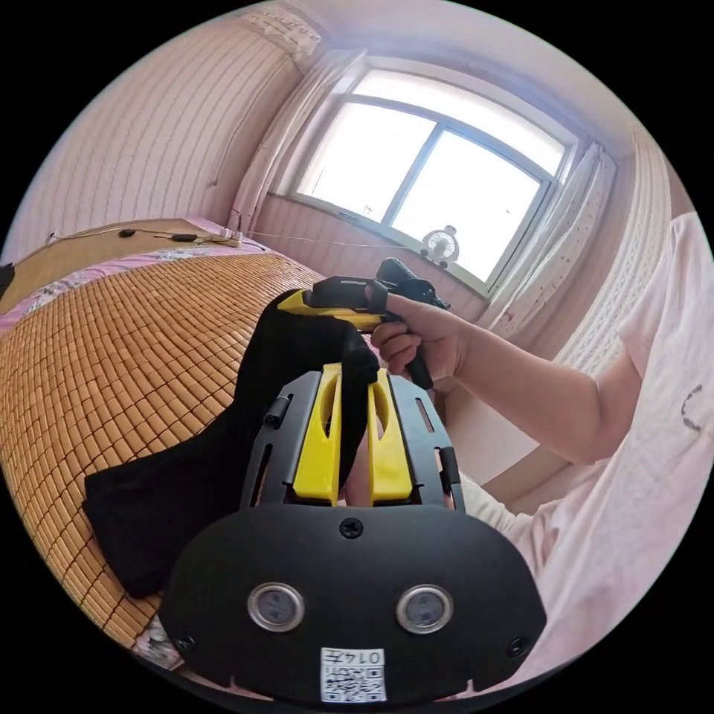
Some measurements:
more distant: point [399, 490] or point [387, 346]: Point [387, 346].
d(point [387, 346], point [389, 442]): 5.7 inches.
point [441, 291] or point [389, 442] farther away: Point [441, 291].
point [390, 471] → point [402, 452] length: 0.4 inches.
